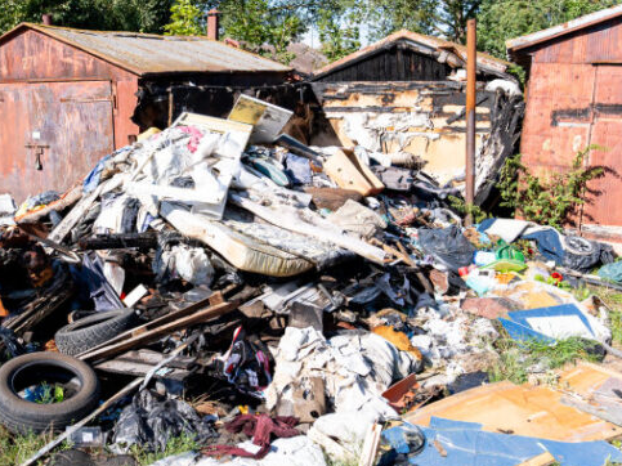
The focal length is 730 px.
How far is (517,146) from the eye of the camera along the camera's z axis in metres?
9.76

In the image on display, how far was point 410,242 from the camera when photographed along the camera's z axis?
26.1 feet

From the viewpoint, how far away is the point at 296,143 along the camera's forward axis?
31.4ft

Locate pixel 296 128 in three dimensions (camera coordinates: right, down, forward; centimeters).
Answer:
(-26, -171, 1182)

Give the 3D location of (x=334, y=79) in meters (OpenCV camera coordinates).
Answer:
(0.46, -3.39, 16.02)

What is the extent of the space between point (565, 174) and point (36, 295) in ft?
21.1

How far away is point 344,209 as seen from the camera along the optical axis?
763 centimetres

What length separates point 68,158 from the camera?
10039 mm

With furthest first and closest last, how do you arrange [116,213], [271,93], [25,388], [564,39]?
1. [271,93]
2. [564,39]
3. [116,213]
4. [25,388]

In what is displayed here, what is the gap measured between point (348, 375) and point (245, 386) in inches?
28.5

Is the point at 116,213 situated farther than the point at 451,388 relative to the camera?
Yes

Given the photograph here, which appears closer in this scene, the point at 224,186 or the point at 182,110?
the point at 224,186

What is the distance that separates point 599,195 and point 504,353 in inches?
151

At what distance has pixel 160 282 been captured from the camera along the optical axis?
20.2 ft

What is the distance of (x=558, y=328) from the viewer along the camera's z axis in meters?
6.37

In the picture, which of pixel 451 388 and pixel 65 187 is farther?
pixel 65 187

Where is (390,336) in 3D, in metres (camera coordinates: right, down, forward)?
(0.61, 0.82, 5.96)

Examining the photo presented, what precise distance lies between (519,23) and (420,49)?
327 inches

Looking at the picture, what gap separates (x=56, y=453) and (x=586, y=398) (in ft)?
11.8

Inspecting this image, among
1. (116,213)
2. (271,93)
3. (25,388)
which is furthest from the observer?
(271,93)

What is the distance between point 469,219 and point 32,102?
6314 millimetres

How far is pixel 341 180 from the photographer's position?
28.8 ft

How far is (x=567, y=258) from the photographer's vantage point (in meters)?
8.49
